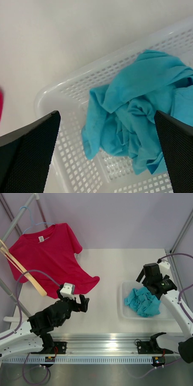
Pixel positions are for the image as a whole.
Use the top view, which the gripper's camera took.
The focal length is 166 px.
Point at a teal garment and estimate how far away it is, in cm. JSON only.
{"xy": [149, 104], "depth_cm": 26.5}
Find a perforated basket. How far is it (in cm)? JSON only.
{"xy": [77, 85], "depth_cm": 29.2}
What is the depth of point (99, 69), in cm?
26.9
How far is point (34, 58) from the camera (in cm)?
40.3
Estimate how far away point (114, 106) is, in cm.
29.7
